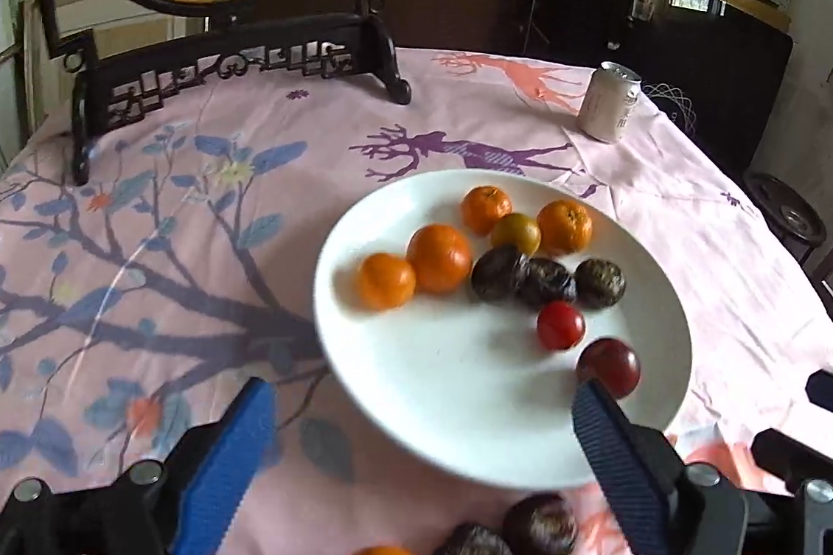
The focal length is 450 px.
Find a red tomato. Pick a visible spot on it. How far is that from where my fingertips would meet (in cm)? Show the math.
Where the fingertips would meet: at (421, 378), depth ≈ 13.1 cm
Red tomato: at (559, 323), depth ≈ 26.8 cm
Forward = object depth − fingertip depth = 26.8 − 13.1 = 13.7 cm
Right of the fingertips ≈ 8.5 cm
Down from the fingertips ≈ 0.4 cm
Total distance = √(forward² + right² + down²) = √(13.7² + 8.5² + 0.4²) = 16.1 cm
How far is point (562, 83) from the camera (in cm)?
63.2
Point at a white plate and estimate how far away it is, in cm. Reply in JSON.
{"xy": [457, 379], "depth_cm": 25.9}
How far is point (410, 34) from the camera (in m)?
1.086
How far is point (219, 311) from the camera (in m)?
0.276
